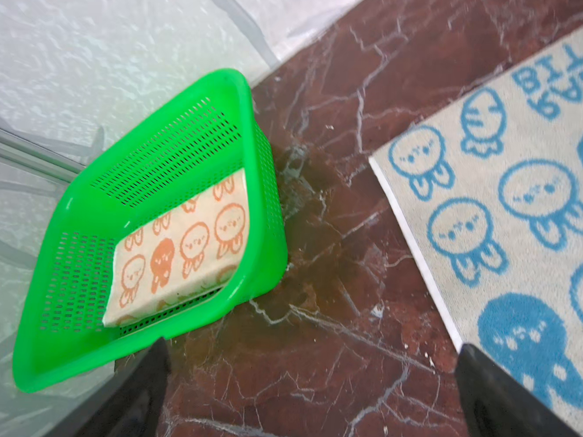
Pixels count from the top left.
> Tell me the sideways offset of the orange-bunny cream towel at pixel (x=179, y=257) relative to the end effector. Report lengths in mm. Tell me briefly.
165 millimetres left, more or less.
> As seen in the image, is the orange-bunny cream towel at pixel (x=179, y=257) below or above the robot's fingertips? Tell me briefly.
In the image, the orange-bunny cream towel at pixel (x=179, y=257) is above the robot's fingertips.
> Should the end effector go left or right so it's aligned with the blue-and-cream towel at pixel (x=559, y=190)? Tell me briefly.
Confirmed: right.
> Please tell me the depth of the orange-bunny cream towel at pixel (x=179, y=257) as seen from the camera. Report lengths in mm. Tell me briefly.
378 millimetres.
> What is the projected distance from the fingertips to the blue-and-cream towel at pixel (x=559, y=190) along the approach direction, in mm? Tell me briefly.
Approx. 135 millimetres.
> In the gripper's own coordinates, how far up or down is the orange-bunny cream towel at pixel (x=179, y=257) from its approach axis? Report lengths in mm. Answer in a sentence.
The gripper should go 150 millimetres down.
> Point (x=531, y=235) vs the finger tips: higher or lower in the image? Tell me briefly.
In the image, point (x=531, y=235) appears higher than the finger tips.
